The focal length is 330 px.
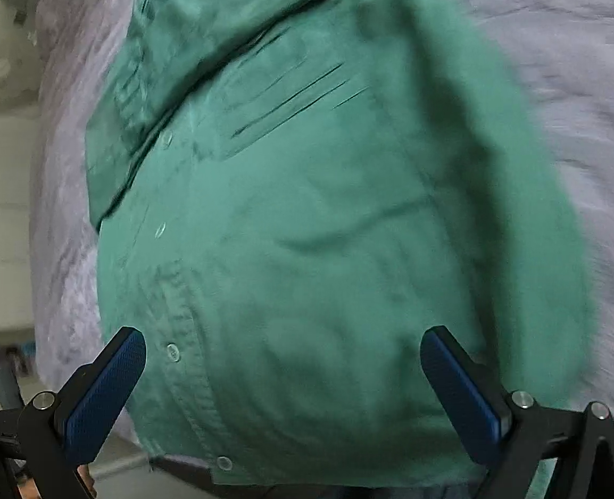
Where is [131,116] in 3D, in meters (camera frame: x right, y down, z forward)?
(-0.217, -0.166, 0.343)

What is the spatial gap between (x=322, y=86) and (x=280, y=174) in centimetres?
6.0

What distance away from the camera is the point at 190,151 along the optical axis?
0.877 feet

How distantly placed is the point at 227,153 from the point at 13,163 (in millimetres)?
2349

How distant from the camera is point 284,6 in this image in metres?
0.196

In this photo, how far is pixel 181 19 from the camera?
26.7cm

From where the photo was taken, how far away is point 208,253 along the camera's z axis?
0.676ft

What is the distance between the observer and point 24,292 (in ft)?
4.755

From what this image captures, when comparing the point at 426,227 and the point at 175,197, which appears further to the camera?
the point at 175,197

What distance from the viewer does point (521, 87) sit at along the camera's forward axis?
0.384 feet

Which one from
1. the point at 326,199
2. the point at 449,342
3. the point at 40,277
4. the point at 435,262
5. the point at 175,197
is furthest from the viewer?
the point at 40,277

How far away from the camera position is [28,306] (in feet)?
4.766

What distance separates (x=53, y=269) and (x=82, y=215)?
0.276 meters

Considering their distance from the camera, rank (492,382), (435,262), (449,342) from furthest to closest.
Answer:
1. (435,262)
2. (449,342)
3. (492,382)

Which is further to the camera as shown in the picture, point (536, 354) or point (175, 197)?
point (175, 197)

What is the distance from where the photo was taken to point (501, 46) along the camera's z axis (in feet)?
0.397

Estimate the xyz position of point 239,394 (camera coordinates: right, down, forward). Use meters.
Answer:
(-0.040, 0.090, 0.187)

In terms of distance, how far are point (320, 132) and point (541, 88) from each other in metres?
0.121

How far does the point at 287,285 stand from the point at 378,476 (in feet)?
0.378

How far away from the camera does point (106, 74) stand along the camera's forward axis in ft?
1.435

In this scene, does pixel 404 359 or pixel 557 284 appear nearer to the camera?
pixel 557 284

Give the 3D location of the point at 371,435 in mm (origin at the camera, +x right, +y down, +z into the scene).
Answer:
(31, 87, 134)

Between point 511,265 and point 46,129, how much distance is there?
119.6 centimetres
